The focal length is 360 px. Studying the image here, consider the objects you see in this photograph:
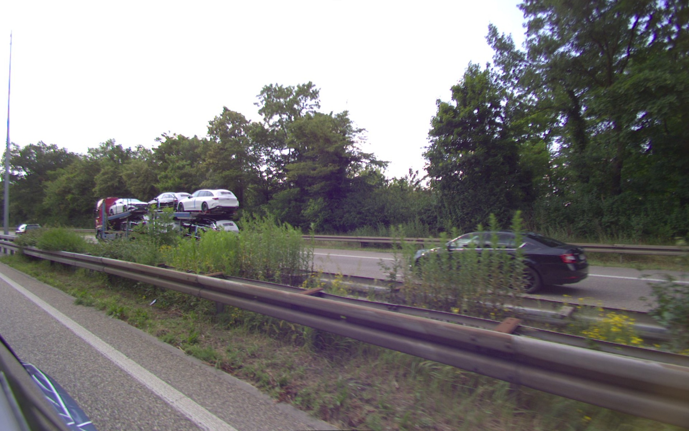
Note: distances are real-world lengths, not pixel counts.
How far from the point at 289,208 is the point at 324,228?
4.55m

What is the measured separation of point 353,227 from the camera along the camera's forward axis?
2563cm

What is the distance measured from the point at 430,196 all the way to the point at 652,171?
11.4 meters

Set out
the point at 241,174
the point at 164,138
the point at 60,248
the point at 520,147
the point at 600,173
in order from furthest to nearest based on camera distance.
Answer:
the point at 164,138
the point at 241,174
the point at 520,147
the point at 600,173
the point at 60,248

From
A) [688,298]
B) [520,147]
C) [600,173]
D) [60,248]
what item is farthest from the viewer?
[520,147]

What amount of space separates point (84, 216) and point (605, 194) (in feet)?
232

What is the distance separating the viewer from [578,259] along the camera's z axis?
7676 millimetres

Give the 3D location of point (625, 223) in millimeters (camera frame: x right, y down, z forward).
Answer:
(12459, 385, 15590)

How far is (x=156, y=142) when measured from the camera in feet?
153

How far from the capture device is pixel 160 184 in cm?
4261

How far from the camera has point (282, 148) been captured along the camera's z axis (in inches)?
1258

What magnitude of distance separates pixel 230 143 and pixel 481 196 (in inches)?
1025

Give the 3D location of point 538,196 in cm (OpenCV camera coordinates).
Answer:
(1147, -99, 2056)

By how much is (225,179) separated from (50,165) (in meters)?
68.9

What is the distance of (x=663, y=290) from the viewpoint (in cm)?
300

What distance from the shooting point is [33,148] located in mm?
78387

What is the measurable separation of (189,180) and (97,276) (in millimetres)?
30184

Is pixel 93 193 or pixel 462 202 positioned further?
pixel 93 193

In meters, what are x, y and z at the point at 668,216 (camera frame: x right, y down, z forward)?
(13.59, 0.08, 14.76)

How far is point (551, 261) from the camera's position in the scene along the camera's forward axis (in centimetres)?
807

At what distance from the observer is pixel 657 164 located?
594 inches

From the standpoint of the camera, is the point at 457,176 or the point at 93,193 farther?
the point at 93,193

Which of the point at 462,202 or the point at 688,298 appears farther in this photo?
the point at 462,202
